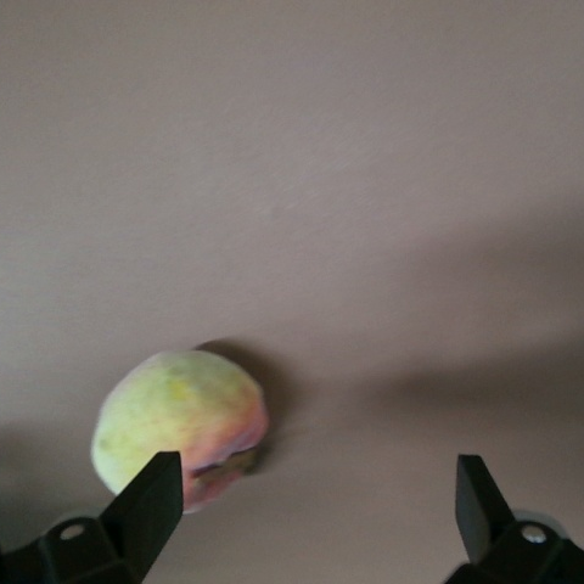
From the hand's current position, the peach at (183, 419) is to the left.
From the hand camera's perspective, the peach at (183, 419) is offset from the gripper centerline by 0.002 m up.
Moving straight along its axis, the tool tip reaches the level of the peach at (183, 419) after 0.038 m.
